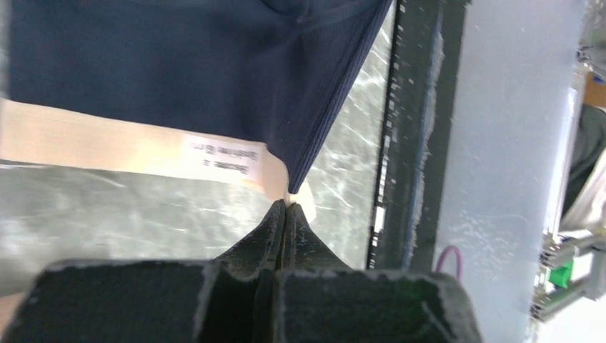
how far between the small white label near (x=222, y=158) and the spot at (x=464, y=126)
In mm, please. Return JSON.

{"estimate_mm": 343}

Which has the lower depth value, the small white label near (x=222, y=158) or the pale beige waistband near (x=93, y=143)? Return JSON.

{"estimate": "pale beige waistband"}

For this image, is the spot at (x=83, y=206) less than 100 mm away from the camera? Return JSON.

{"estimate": false}

How far is the spot at (x=479, y=243) from where the picture was taken in mm? Return JSON.

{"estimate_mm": 493}

Identify whichever of the spot at (x=490, y=274) and the spot at (x=174, y=107) lies farther from the camera. Return JSON.

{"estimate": "spot at (x=490, y=274)"}

